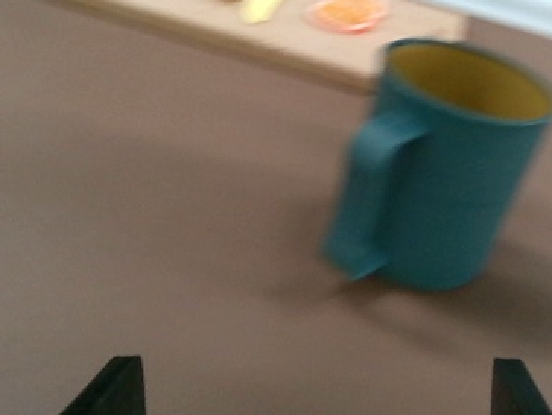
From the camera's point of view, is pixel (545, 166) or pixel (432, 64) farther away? pixel (545, 166)
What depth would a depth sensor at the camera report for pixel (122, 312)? 24.2 cm
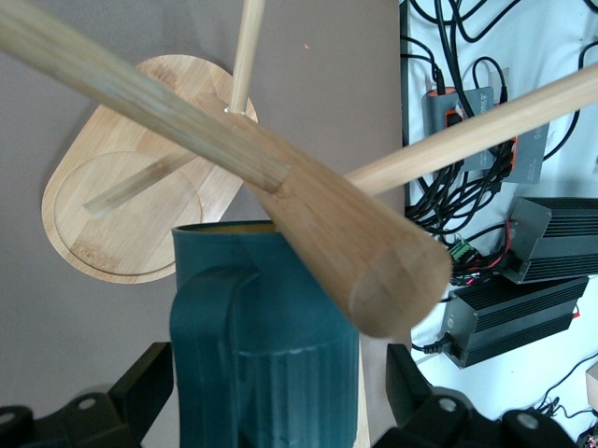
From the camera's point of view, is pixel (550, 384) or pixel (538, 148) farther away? pixel (550, 384)
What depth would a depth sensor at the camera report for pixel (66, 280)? 33.3 cm
